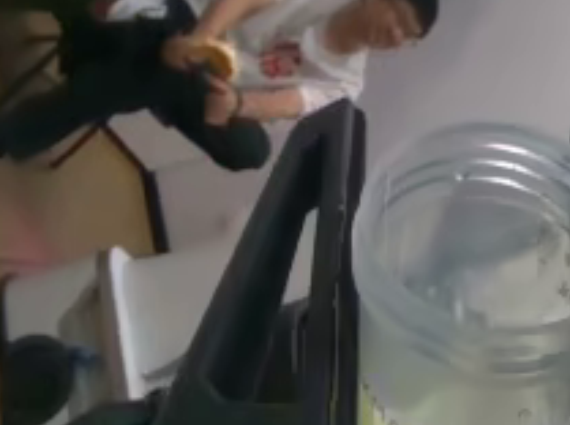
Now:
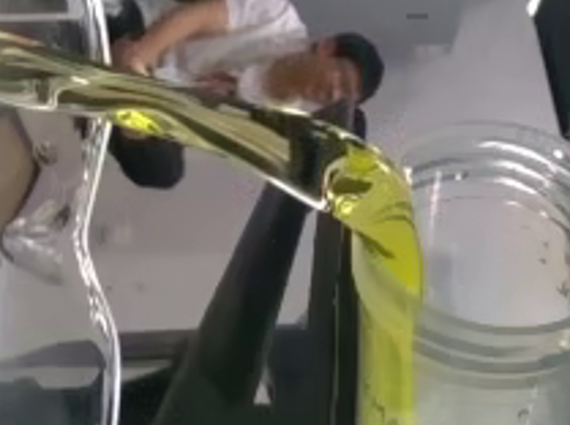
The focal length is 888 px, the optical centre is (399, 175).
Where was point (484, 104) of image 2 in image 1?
out of view
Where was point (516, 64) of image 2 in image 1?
out of view
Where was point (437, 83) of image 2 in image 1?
out of view
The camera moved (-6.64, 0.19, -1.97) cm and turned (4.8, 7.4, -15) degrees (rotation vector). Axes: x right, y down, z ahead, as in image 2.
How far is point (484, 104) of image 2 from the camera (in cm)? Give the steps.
Match in image 1: out of view, so can't triangulate
Estimated depth ≈ 386.2 cm
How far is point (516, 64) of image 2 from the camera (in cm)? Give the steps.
Match in image 1: out of view, so can't triangulate
Estimated depth ≈ 405.2 cm
